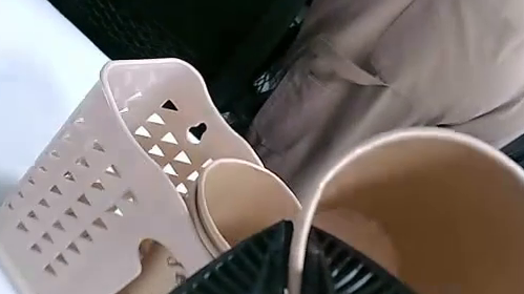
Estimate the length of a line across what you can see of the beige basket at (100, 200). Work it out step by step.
True size ≈ 17.0 cm
Edge pixels: (16, 282), (218, 112)
Apparent size = √((218 − 16)² + (282 − 112)²) = 264 px
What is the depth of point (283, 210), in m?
0.291
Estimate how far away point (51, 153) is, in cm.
26.3
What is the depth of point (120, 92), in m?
0.268
